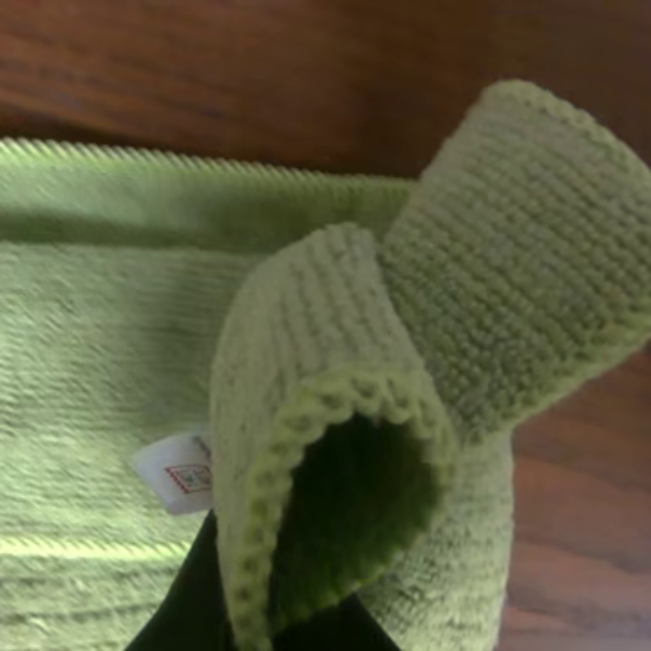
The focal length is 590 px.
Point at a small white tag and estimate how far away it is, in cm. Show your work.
Pixel: (174, 462)
Endpoints: (163, 439), (193, 513)
Size in the image = √((193 - 163)² + (513 - 439)²) = 80 px
True size ≈ 2.1 cm
Depth = focal length · true size / size in the image = 590 · 2.1 / 80 = 15.5 cm
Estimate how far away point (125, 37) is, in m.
0.14
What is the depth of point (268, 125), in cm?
14.8
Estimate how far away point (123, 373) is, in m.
0.15
